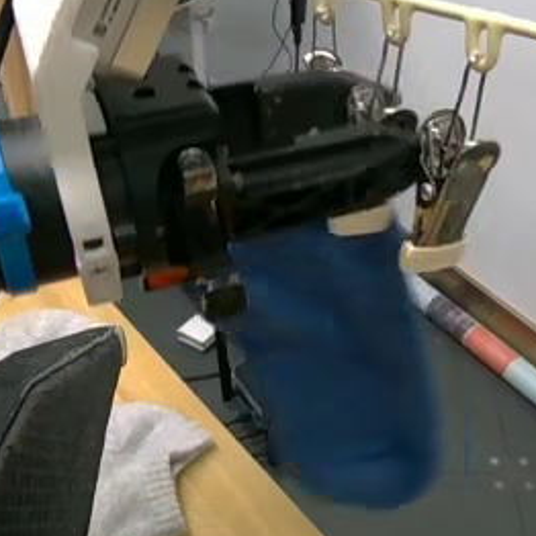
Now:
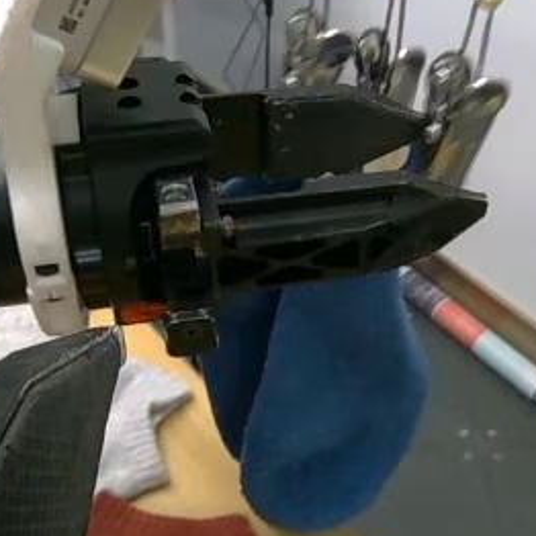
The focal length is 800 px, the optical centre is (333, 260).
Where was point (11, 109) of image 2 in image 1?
moved
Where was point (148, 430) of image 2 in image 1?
[168, 481]
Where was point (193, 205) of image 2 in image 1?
moved
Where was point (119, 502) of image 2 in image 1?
out of view
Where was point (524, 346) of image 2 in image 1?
out of view
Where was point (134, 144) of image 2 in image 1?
moved
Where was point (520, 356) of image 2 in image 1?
out of view
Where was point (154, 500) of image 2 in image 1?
out of view
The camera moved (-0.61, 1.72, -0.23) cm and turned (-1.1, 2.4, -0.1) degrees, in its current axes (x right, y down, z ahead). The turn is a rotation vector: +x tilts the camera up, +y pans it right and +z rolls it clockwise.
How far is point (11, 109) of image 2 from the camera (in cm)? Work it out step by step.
Same point in image 1: it moved, so can't triangulate
Depth ≈ 15.9 cm
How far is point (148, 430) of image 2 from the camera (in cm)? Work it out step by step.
Same point in image 1: (168, 481)
Lens distortion: small
Without the rotation = (168, 481) rotated by (1.1, -2.4, 0.1) degrees = (133, 466)
Parallax in y = 466 − 430 = 36 px
Pixels from centre = 466 − 260 = 206 px
Depth = (focal length × move down − pixels from centre × move ahead) ÷ parallax = (800 × 1.72 − 206 × (-0.23)) ÷ 36 = (1376 − (-47.38)) ÷ 36 = 1423.38 ÷ 36 = 39.5 cm
